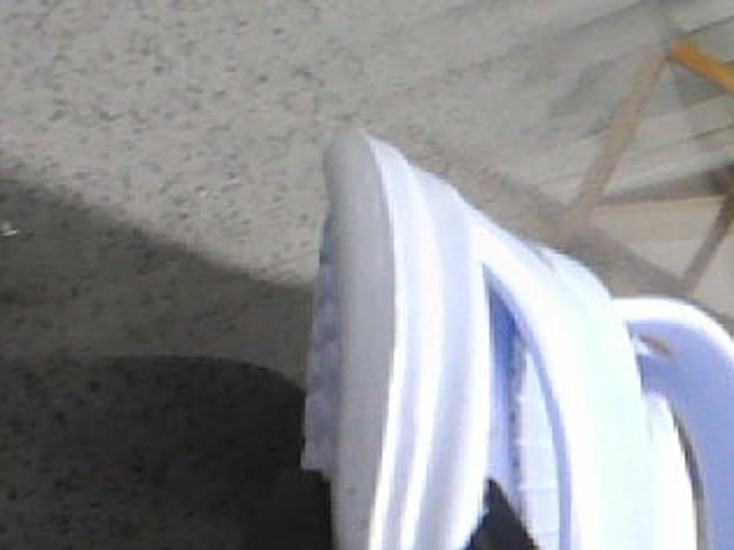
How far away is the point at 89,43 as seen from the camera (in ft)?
0.900

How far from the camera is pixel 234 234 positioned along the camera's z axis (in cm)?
30.8

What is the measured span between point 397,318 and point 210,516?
0.563 ft

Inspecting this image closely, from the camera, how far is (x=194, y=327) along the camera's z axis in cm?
28.2

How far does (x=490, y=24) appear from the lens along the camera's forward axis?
21.85 inches

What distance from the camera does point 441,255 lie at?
119 mm

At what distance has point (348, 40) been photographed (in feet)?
1.325

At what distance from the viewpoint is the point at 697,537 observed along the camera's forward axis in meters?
0.257

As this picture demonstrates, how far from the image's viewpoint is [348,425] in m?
0.109

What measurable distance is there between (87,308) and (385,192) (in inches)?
5.56

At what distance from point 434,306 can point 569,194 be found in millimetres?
498

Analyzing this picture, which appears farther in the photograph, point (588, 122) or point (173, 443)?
point (588, 122)

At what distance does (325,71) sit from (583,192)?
0.921 ft

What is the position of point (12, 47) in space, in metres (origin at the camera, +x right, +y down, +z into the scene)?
(-0.077, -0.049, 0.250)

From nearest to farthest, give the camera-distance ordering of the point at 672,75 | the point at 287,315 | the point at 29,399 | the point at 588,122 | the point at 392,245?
the point at 392,245, the point at 29,399, the point at 287,315, the point at 588,122, the point at 672,75

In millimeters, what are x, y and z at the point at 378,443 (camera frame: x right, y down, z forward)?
(1, 15, 104)

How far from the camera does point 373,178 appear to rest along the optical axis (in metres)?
0.127

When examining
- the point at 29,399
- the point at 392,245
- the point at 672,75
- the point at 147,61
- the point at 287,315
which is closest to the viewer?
the point at 392,245

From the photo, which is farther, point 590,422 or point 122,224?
point 122,224

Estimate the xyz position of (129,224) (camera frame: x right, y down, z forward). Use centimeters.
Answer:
(-5.6, -1.2, 26.9)

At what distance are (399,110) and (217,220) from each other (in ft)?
0.472

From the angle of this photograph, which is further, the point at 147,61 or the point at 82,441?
the point at 147,61
